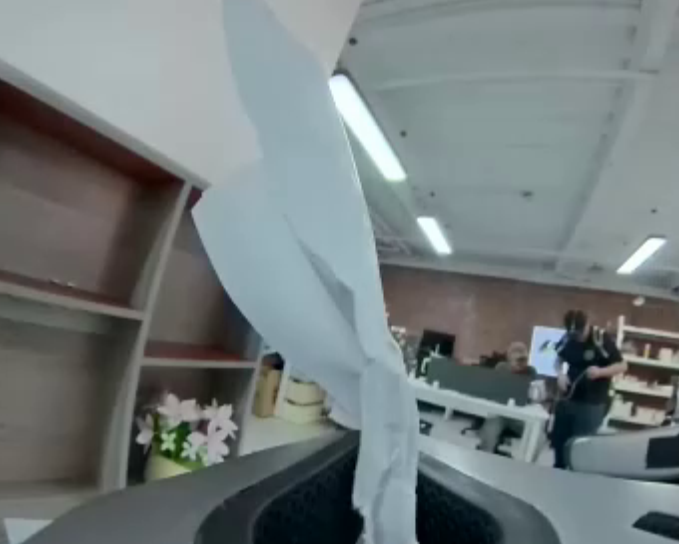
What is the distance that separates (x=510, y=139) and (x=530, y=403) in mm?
2203

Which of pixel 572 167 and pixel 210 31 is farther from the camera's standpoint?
pixel 572 167

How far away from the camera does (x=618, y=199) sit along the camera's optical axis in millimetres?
2348

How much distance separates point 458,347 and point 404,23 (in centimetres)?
443.9

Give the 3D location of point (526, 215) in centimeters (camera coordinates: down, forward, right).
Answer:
(-73.0, 335.6, 230.6)

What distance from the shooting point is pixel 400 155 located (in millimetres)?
2982

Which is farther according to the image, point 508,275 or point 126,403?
point 508,275

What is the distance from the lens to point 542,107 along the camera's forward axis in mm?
1813

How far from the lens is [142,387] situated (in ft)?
1.678

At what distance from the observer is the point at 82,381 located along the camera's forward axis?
41.7 cm

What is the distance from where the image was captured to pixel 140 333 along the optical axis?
39.1 cm

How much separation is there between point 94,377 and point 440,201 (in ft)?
12.641

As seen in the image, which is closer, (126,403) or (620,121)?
(126,403)

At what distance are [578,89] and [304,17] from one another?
192.7 centimetres

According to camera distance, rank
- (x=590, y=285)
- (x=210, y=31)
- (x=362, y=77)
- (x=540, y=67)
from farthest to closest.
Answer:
(x=590, y=285) > (x=362, y=77) > (x=540, y=67) > (x=210, y=31)

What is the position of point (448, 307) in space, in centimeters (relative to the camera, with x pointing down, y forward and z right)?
(58.4, 487.2, 182.8)

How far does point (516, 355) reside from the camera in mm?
2526

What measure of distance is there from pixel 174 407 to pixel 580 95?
2657mm

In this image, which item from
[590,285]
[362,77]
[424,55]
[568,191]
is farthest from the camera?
[590,285]

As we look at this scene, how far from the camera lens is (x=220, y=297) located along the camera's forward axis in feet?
2.166

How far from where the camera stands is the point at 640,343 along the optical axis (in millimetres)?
3180

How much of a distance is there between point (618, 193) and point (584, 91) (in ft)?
4.580

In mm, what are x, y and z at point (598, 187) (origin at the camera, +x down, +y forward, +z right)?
(-799, 2163, 2315)
